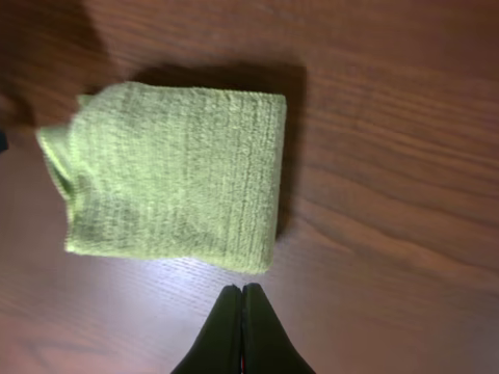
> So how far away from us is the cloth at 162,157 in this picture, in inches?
8.2 in
